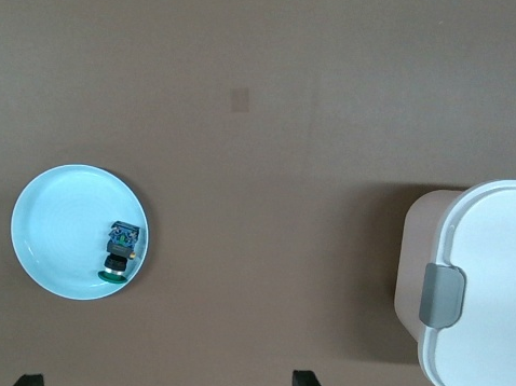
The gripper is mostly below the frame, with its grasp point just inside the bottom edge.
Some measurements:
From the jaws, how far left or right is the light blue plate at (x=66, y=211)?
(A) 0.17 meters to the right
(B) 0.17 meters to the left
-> (B)
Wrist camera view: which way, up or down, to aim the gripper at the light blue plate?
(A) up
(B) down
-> (A)
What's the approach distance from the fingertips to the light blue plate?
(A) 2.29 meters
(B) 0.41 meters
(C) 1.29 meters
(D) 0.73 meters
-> (B)
